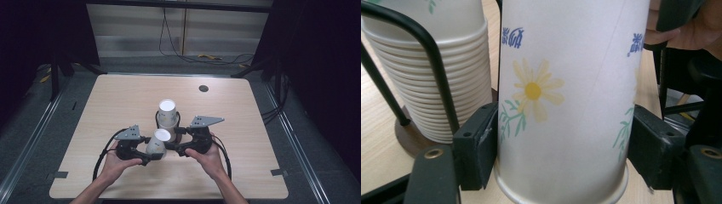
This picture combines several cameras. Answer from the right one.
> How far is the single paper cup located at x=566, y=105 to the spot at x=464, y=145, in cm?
approx. 3.7 cm
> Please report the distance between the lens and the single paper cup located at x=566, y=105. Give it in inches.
approx. 2.0 in
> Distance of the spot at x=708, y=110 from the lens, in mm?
approx. 342 mm
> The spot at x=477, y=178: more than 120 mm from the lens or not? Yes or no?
no
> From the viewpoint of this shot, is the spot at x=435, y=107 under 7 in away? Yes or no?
yes
